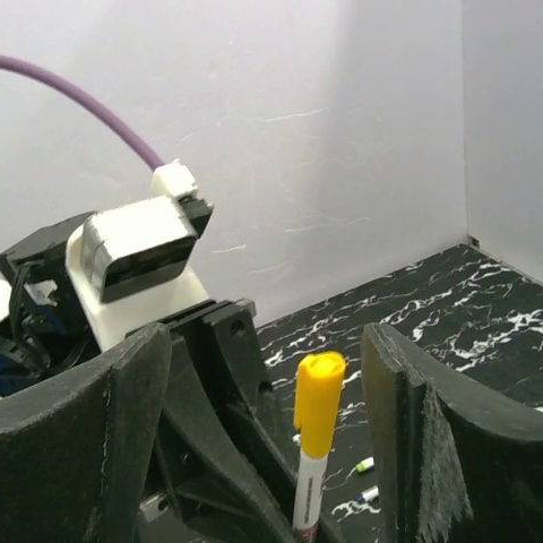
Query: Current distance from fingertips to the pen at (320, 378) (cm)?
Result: 2.2
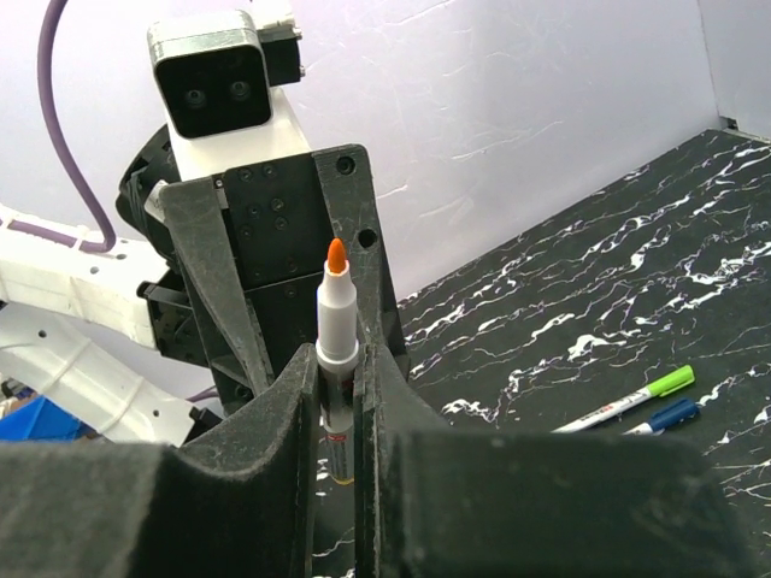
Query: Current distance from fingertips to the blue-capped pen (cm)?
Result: 39.2
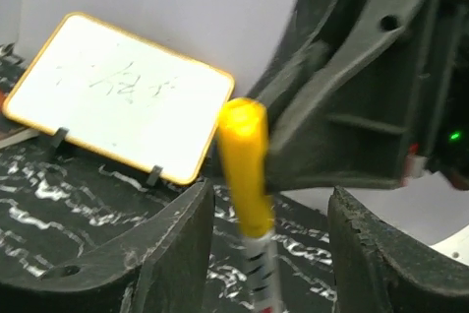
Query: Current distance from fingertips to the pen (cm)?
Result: 4.6
